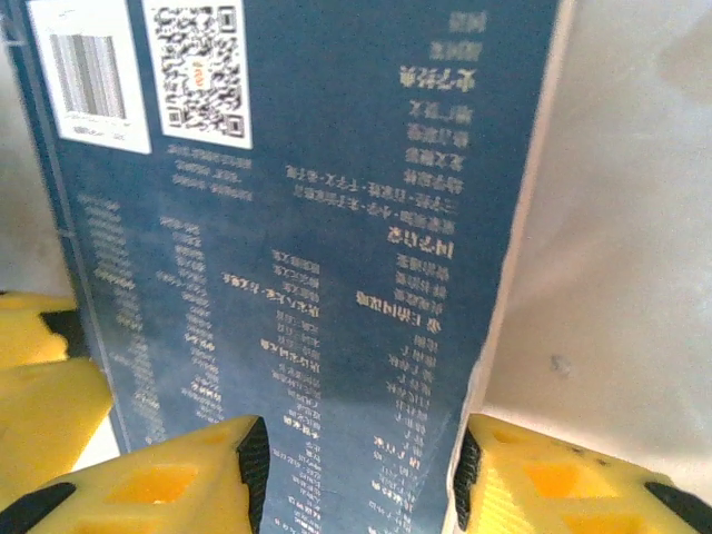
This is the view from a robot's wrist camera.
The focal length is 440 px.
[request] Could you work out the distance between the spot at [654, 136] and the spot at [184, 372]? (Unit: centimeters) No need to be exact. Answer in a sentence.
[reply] Measured in 3D, the distance from the spot at [654, 136] to the spot at [184, 372] is 12 centimeters.
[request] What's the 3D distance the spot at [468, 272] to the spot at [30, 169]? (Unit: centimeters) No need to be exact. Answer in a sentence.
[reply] The straight-line distance between the spot at [468, 272] and the spot at [30, 169] is 14 centimeters.
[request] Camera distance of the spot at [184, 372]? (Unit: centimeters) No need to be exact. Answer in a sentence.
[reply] Along the camera's viewing axis, the spot at [184, 372] is 13 centimeters out.
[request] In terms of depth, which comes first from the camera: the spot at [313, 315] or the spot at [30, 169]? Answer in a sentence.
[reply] Between the spot at [313, 315] and the spot at [30, 169], the one more in the foreground is the spot at [313, 315].
